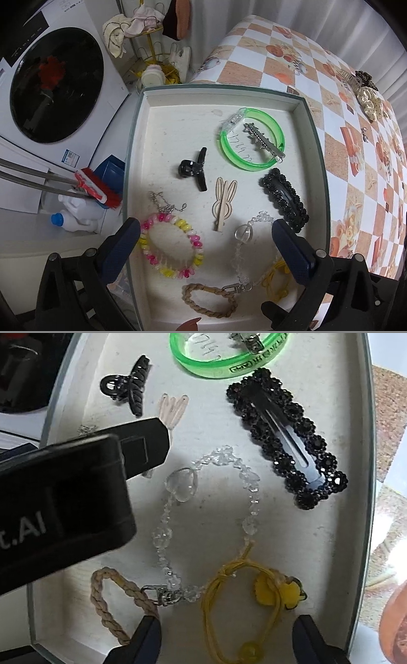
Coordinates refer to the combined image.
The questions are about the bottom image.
the spot at [272, 483] observed depth ... 14.2 cm
camera range to the spot at [102, 407] ... 20.9 cm
est. distance the spot at [272, 483] to the spot at [380, 435] ... 6.4 cm
additional distance the spot at [122, 418] beyond the spot at [372, 367] ... 6.5 cm
the spot at [380, 435] camera distance ... 12.6 cm
the spot at [382, 447] observed depth ... 12.4 cm
dist the spot at [122, 418] to the spot at [102, 407] ... 3.0 cm
Euclidean the spot at [372, 367]–the spot at [60, 433] ... 21.9 cm
